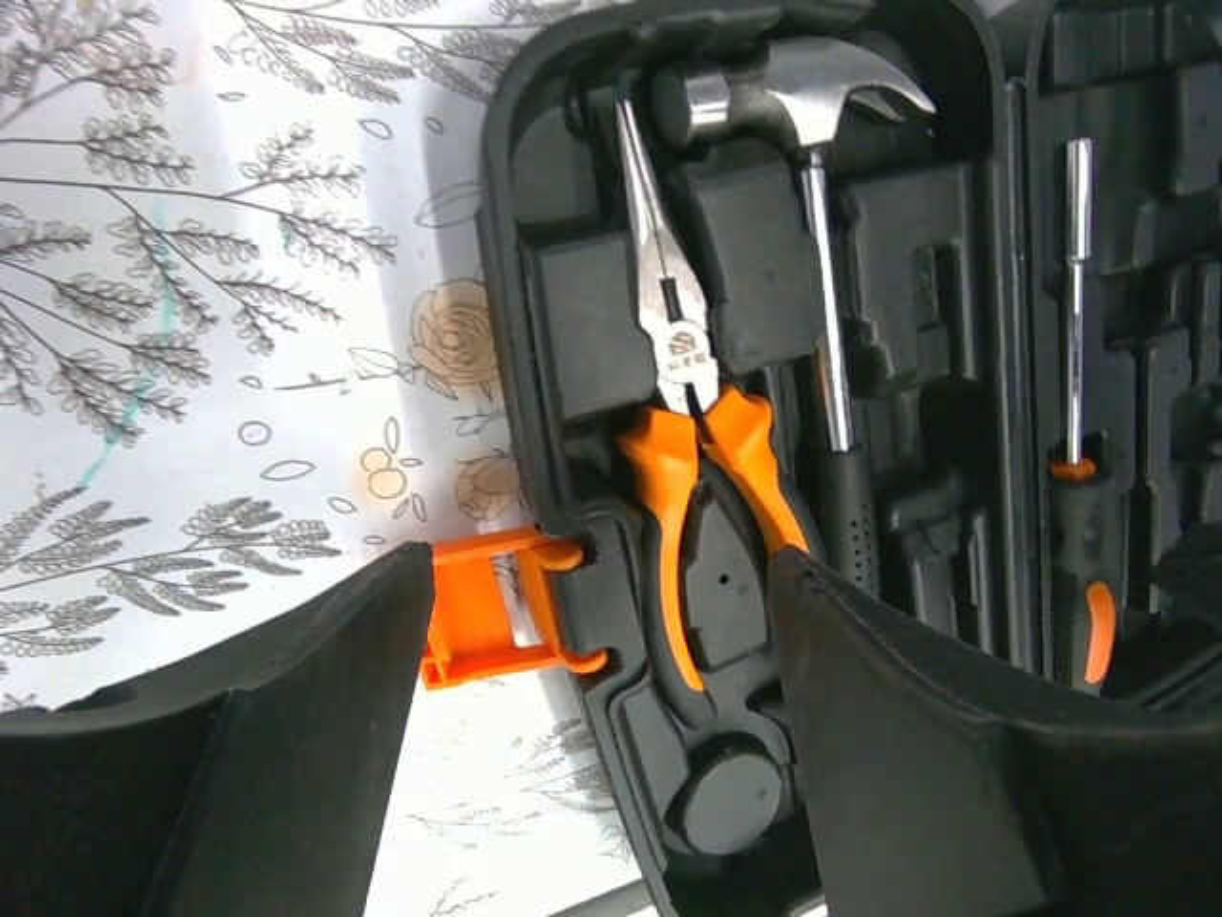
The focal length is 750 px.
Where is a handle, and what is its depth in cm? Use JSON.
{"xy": [659, 447], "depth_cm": 18.3}
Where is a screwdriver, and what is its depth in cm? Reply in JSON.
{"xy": [1079, 495], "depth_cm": 24.3}
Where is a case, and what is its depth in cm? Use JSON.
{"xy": [948, 201], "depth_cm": 20.0}
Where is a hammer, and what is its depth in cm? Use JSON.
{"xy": [791, 94], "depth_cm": 17.7}
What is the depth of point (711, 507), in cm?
19.8
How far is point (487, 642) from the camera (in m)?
0.19
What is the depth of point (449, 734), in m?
0.20
